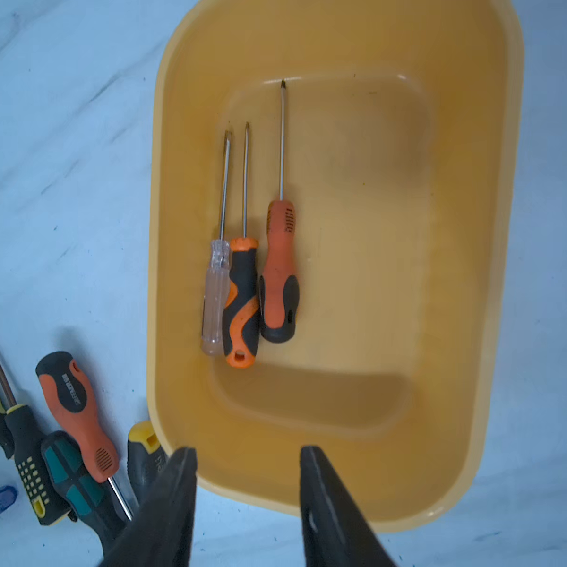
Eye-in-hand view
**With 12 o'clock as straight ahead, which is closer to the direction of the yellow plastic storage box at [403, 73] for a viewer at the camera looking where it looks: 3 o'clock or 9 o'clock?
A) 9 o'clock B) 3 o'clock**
B

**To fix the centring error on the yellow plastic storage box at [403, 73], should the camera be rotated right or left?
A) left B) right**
B

